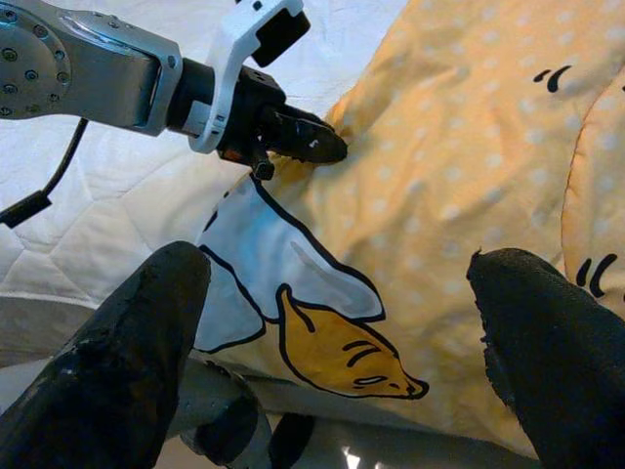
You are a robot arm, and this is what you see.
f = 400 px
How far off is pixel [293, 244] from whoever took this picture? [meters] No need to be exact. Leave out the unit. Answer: 0.31
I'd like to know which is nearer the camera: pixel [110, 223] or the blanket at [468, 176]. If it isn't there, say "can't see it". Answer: blanket at [468, 176]
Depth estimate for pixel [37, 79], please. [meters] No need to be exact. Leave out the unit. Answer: 0.19
